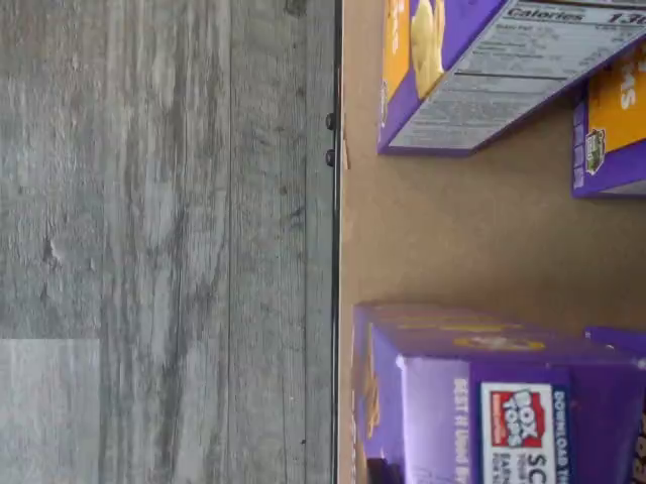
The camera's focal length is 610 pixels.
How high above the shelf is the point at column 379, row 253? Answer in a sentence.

It's 0.0 centimeters up.

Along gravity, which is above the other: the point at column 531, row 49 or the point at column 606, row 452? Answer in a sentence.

The point at column 606, row 452 is higher.

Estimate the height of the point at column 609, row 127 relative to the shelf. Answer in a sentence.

It's 3.6 centimeters up.

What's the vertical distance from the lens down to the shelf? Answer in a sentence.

It's 31.6 centimeters up.

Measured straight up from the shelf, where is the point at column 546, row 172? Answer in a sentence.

Its height is 0.0 centimeters.

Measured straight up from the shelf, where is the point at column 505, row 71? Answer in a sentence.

It's 13.2 centimeters up.

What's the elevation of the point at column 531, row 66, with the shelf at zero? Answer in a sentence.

It's 13.7 centimeters up.

